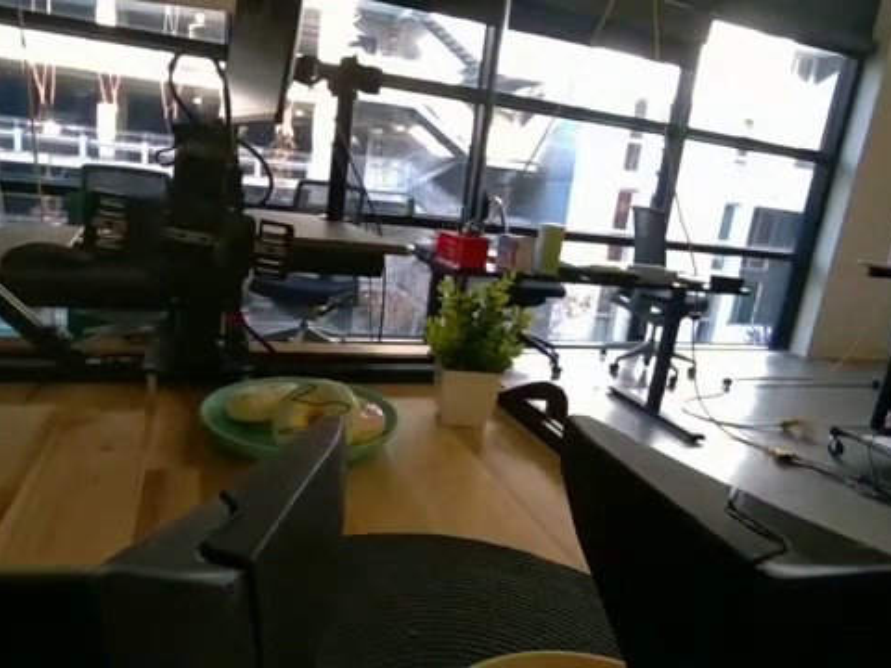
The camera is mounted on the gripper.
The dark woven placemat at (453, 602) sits 15.3 inches from the camera.
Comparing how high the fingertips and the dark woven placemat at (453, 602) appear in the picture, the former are higher.
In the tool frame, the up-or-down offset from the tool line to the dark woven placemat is 9.5 inches down.
